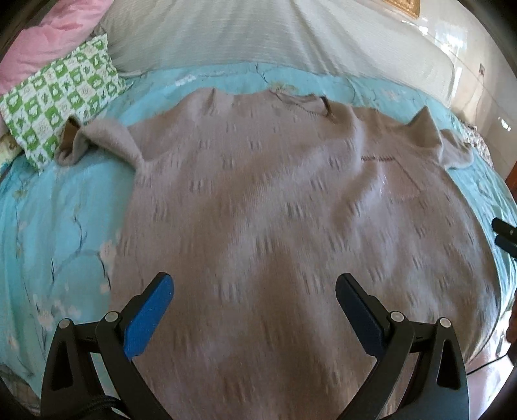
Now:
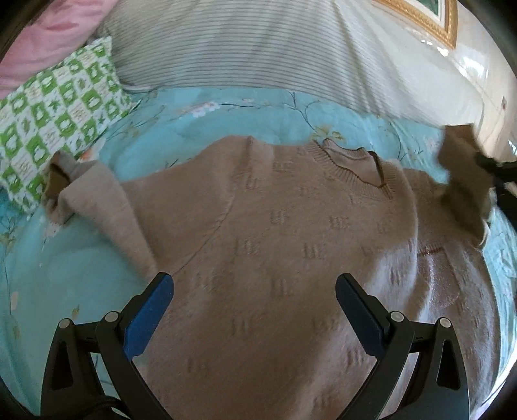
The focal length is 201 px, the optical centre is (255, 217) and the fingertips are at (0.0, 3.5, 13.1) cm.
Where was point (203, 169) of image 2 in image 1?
[179, 109]
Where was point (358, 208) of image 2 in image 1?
[300, 124]
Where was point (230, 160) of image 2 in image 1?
[199, 101]
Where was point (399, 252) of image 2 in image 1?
[336, 146]
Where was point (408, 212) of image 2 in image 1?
[349, 127]
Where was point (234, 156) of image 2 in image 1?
[202, 99]
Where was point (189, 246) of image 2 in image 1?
[169, 148]
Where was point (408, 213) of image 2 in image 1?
[349, 128]
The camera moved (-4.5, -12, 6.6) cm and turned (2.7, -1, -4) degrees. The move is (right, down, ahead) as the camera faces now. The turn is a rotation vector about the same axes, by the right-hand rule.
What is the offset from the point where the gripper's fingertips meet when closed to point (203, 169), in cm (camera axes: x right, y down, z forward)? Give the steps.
In image 1: (179, 109)
Lens distortion: too large to triangulate
Estimated depth: about 23.4 cm
Right of the camera: about -6.4 cm
Down from the camera: about -5.8 cm
Offset = (right, down, depth) - fingertips = (-6.4, -5.8, 23.4) - (0.0, 3.5, 13.1) = (-6.4, -9.3, 10.3) cm
Between the fingers? no
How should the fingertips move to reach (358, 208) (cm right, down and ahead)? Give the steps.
In image 1: (300, 124)
Lens distortion: too large to triangulate
Estimated depth: about 23.4 cm
Right of the camera: about 13.2 cm
Down from the camera: about -1.1 cm
Offset = (right, down, depth) - fingertips = (13.2, -1.1, 23.4) - (0.0, 3.5, 13.1) = (13.2, -4.6, 10.3) cm
Between the fingers? no
